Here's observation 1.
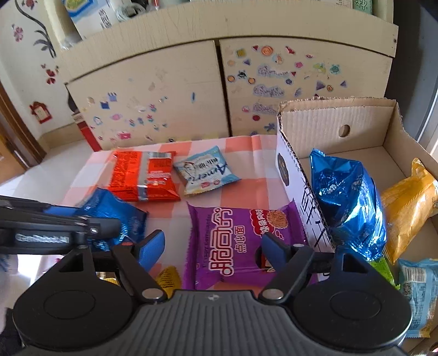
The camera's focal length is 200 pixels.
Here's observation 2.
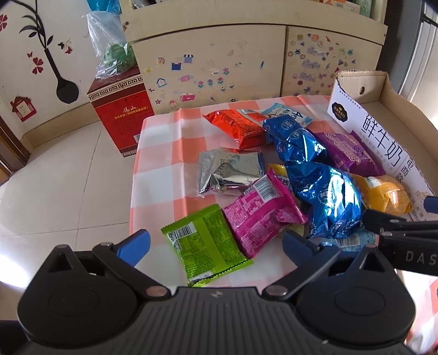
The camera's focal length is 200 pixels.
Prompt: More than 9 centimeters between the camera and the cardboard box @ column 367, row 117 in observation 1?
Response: Yep.

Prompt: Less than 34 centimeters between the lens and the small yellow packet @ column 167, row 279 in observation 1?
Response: Yep.

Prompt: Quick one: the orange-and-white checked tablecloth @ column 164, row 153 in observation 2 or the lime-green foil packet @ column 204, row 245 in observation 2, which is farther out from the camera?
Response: orange-and-white checked tablecloth

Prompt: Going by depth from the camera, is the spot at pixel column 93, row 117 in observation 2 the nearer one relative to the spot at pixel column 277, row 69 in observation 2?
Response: Nope.

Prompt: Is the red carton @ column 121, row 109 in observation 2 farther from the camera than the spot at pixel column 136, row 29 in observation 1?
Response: Yep.

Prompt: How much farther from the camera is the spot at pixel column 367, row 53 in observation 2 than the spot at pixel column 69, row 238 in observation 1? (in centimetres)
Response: 19.9

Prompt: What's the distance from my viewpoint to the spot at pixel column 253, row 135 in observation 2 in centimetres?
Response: 25.7

